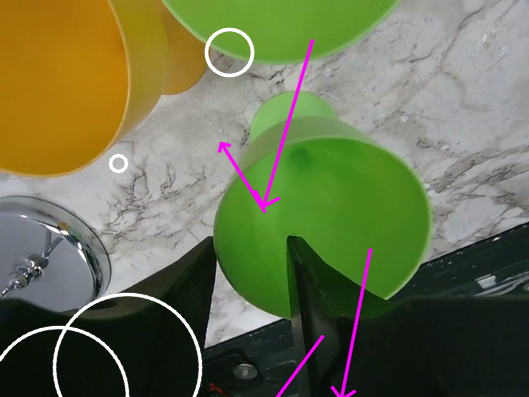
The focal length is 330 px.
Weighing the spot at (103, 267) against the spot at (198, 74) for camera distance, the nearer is the spot at (198, 74).
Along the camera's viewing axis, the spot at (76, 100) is 15.8 cm out.
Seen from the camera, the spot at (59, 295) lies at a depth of 34.6 cm.
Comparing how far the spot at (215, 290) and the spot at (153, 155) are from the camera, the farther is the spot at (215, 290).
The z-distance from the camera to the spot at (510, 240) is 31.5 cm.
